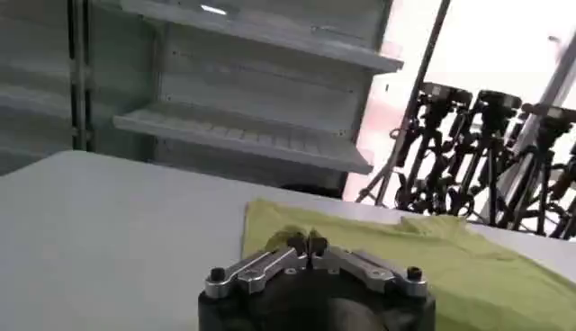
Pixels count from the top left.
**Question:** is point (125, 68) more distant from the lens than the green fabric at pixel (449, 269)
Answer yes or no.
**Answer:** Yes.

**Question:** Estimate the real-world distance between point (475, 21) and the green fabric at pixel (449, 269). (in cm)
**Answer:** 148.2 centimeters.

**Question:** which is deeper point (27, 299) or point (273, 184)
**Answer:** Point (273, 184).

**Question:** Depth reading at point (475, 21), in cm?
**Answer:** 143.1 centimeters.

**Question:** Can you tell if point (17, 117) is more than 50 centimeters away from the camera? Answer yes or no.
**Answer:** Yes.

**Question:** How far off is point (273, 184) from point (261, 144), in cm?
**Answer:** 41.0 centimeters.

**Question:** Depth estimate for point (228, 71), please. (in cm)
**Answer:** 127.6 centimeters.

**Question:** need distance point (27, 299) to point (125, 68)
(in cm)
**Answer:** 95.6 centimeters.

